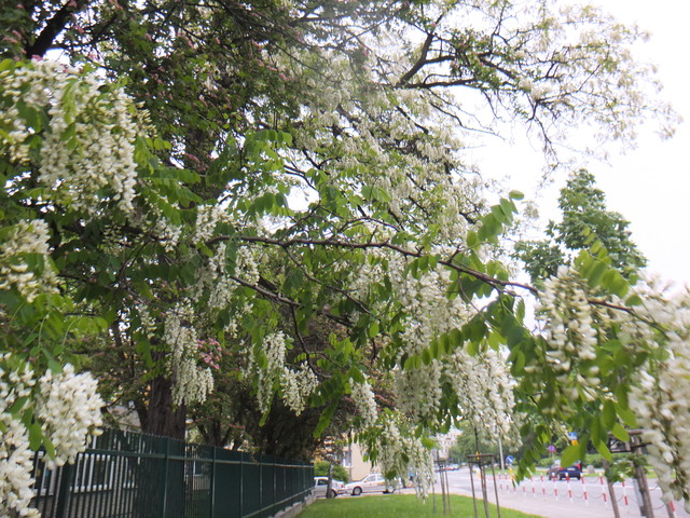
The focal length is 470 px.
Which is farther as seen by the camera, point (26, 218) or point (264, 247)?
point (264, 247)

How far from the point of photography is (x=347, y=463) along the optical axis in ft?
199

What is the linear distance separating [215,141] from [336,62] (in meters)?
2.31

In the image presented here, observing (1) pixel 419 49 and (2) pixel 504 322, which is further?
(1) pixel 419 49

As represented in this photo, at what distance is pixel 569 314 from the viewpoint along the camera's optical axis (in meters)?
1.82

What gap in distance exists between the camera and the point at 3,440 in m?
1.74

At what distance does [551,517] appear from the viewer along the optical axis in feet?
48.5

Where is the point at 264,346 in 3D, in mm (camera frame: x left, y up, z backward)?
(1027, -1123, -6016)

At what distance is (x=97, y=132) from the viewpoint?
268 cm

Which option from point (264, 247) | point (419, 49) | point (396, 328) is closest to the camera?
point (396, 328)

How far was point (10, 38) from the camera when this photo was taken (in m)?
3.58

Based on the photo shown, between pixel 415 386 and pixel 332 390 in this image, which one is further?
pixel 332 390

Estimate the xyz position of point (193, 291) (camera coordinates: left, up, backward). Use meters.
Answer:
(1.29, -0.28, -4.00)

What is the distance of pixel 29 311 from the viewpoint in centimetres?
211

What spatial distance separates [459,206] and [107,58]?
6.50 m

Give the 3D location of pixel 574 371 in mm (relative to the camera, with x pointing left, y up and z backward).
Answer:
(-861, -423, -1769)

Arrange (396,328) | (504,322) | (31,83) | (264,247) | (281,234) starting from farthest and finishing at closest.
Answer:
(264,247) > (281,234) > (396,328) > (31,83) > (504,322)

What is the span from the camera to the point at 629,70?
8711 millimetres

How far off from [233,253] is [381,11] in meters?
4.94

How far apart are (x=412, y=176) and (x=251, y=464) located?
281 inches

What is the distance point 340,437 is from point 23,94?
1706cm

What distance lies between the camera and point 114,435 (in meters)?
4.21

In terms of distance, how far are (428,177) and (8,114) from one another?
761 cm
